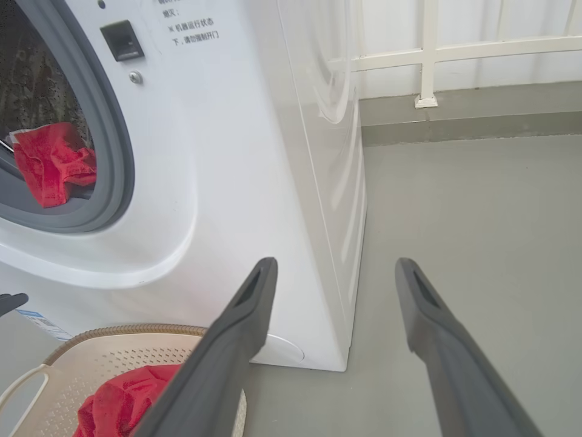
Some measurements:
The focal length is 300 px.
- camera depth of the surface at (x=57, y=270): 405 millimetres
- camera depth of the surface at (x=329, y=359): 373 millimetres
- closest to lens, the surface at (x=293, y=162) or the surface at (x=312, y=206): the surface at (x=293, y=162)
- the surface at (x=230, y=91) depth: 172 millimetres
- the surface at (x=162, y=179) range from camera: 261 millimetres
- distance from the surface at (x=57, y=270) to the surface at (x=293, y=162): 374 millimetres
